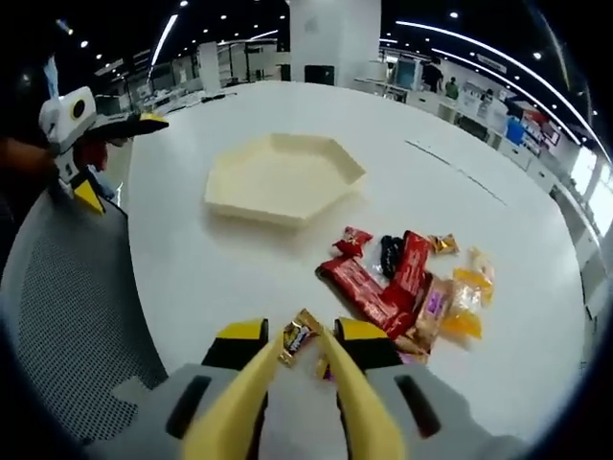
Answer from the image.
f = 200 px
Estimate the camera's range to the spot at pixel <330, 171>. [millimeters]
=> 290 mm.
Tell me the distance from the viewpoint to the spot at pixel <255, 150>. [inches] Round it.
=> 13 in.
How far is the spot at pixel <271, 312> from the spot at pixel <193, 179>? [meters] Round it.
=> 0.26 m.
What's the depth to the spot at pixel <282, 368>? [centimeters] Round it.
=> 13 cm.
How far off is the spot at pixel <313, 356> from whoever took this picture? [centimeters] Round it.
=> 13 cm.
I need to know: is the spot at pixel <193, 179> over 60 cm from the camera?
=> No.
